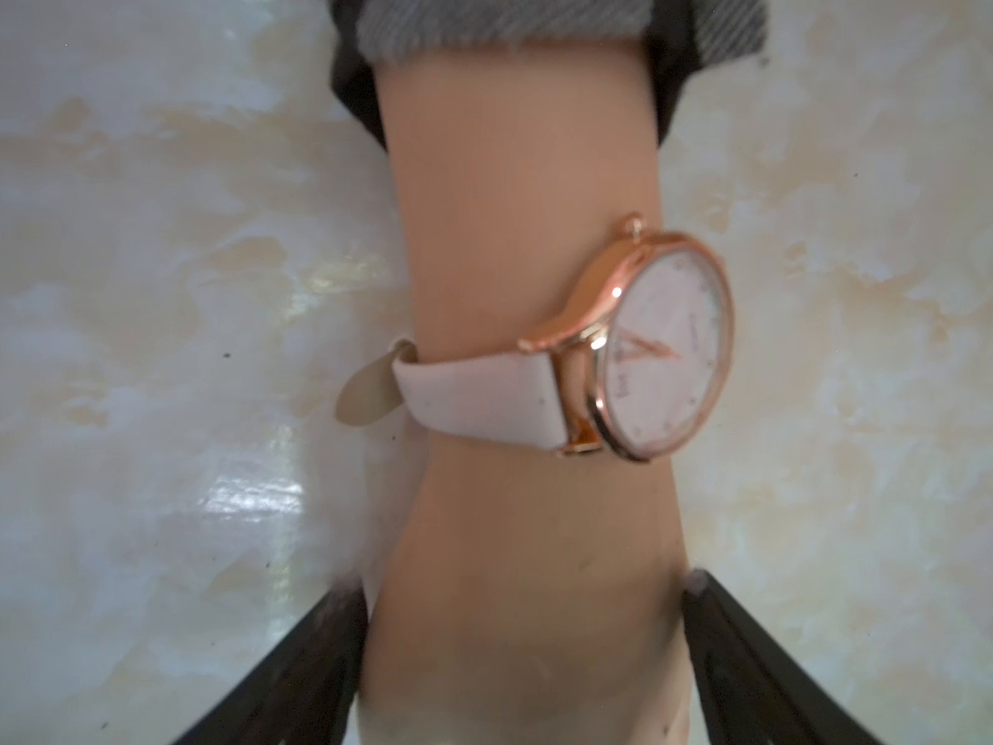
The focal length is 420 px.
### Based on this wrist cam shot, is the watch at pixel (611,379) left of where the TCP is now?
no

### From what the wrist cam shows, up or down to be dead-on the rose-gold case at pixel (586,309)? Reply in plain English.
Up in the wrist-cam view.

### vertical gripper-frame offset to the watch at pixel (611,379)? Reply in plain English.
Looks like 5.8 centimeters up.

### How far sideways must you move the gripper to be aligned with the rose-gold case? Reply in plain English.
Best guess: 1.0 centimeters right.

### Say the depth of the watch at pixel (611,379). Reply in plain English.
Its depth is about 6.3 centimeters.

